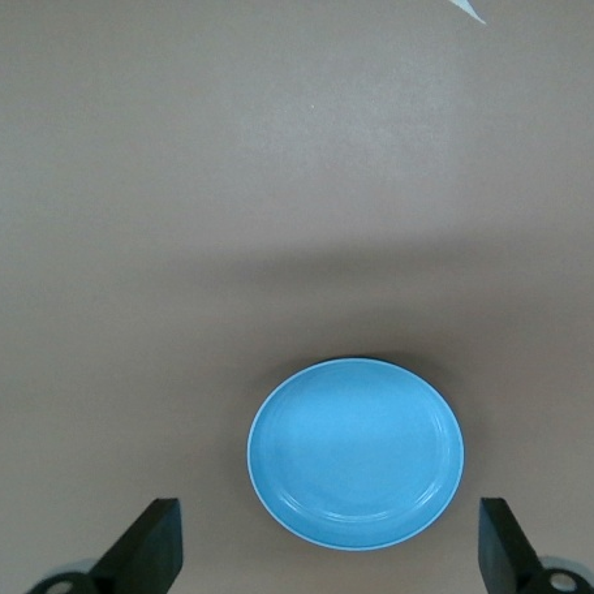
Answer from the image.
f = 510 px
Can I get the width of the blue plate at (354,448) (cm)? 20 cm
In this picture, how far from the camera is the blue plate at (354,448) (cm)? 48 cm
